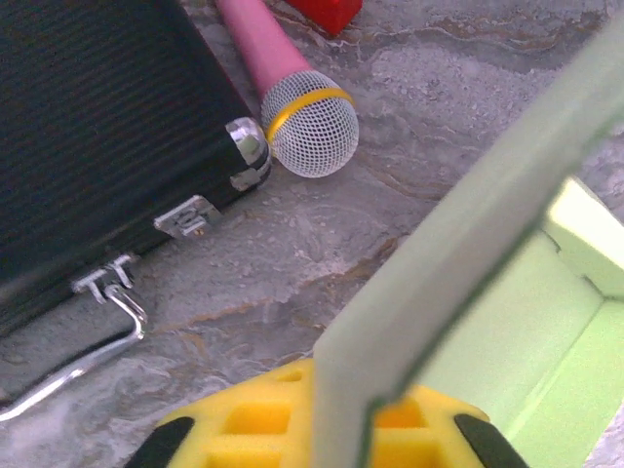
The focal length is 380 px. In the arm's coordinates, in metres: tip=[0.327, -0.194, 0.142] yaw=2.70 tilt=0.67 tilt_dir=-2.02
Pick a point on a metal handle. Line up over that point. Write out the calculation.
Metal handle: at (115, 292)
Where the gripper would land: (321, 346)
Offset right in the image ≈ -0.104 m
Offset up in the image ≈ 0.028 m
Image right, in the arm's axes = (cos(yaw), sin(yaw)) = (cos(2.70), sin(2.70)) = (-0.904, 0.427)
Image up, in the arm's axes = (-sin(yaw), cos(yaw)) = (-0.427, -0.904)
Move = offset right × image right + offset up × image up = -0.104 × (-0.904, 0.427) + 0.028 × (-0.427, -0.904) = (0.082, -0.070) m
New position = tip + move = (0.327, -0.194) + (0.082, -0.070) = (0.409, -0.264) m
Distance to move = √(0.082² + (-0.070)²) = 0.108 m
Lined up before moving (within 0.02 m)? 0.108 ≥ 0.02, so no
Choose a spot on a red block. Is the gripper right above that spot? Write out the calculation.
Red block: at (332, 15)
Where the gripper would land: (321, 346)
Offset right in the image ≈ 0.007 m
Offset up in the image ≈ 0.197 m
Image right, in the arm's axes = (cos(yaw), sin(yaw)) = (cos(2.70), sin(2.70)) = (-0.904, 0.427)
Image up, in the arm's axes = (-sin(yaw), cos(yaw)) = (-0.427, -0.904)
Move = offset right × image right + offset up × image up = 0.007 × (-0.904, 0.427) + 0.197 × (-0.427, -0.904) = (-0.090, -0.175) m
New position = tip + move = (0.327, -0.194) + (-0.090, -0.175) = (0.237, -0.369) m
Distance to move = √((-0.090)² + (-0.175)²) = 0.197 m
Lined up (within 0.02 m)? 0.197 ≥ 0.02, so no
